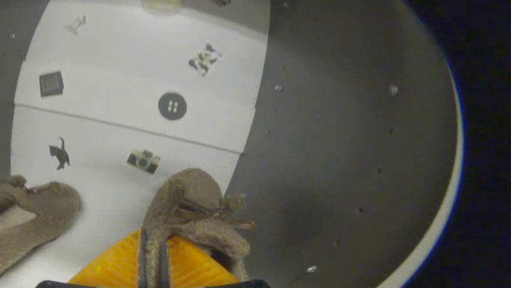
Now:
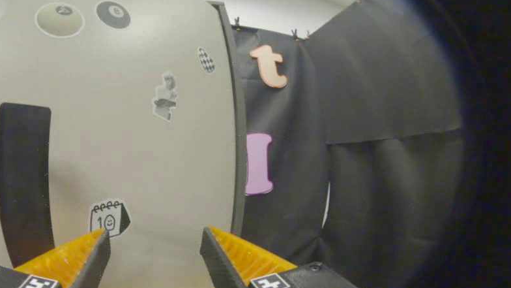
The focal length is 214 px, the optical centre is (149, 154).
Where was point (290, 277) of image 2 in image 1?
on the gripper
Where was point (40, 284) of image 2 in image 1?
on the gripper
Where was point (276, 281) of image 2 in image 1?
on the gripper
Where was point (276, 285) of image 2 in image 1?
on the gripper
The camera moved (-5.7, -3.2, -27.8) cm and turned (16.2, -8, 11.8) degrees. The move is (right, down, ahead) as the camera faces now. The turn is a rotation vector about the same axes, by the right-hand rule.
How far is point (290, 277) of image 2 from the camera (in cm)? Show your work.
In image 1: it moves with the camera, so can't triangulate
Estimated depth ≈ 5.9 cm
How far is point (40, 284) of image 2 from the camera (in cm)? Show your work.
In image 1: it moves with the camera, so can't triangulate
Estimated depth ≈ 6.1 cm
